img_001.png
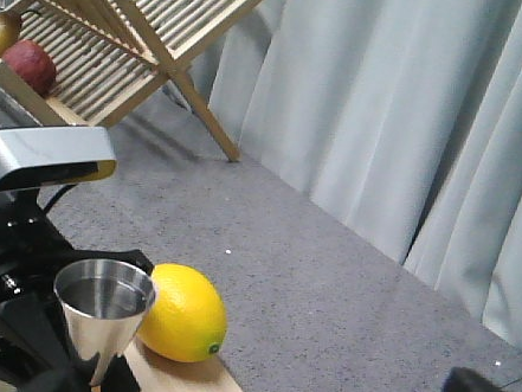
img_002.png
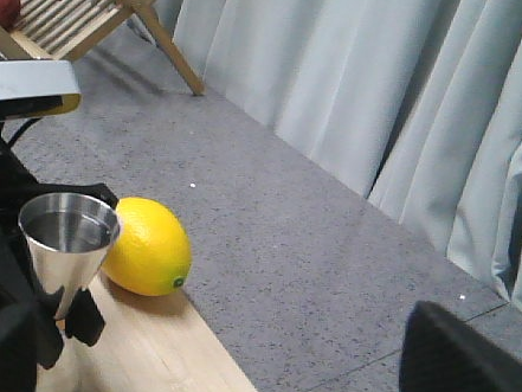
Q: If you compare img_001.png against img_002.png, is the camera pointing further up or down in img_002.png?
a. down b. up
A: a.
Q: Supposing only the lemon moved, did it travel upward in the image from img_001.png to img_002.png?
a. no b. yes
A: b.
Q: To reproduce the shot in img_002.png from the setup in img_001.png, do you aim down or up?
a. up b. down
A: b.
